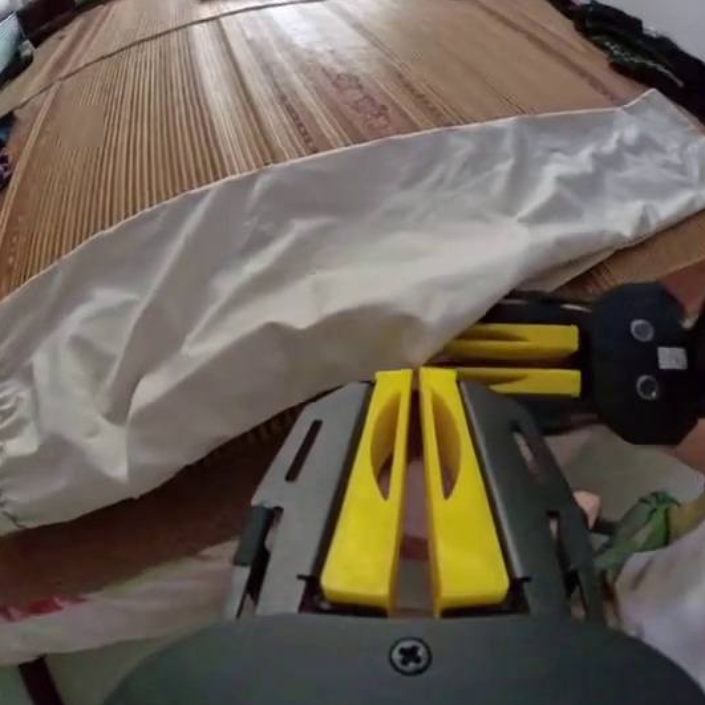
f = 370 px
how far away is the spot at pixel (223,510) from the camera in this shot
Roughly 36.3 cm.

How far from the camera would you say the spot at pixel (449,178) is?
Roughly 52.8 cm.

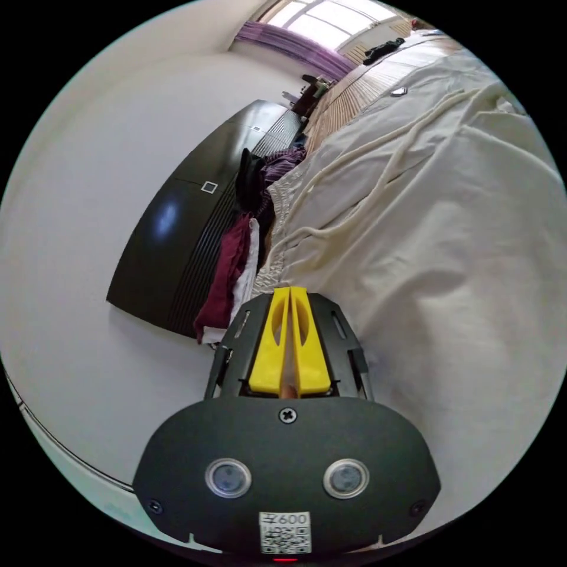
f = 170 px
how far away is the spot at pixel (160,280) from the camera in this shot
Roughly 98.9 cm.

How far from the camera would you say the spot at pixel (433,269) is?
Roughly 10.6 cm.

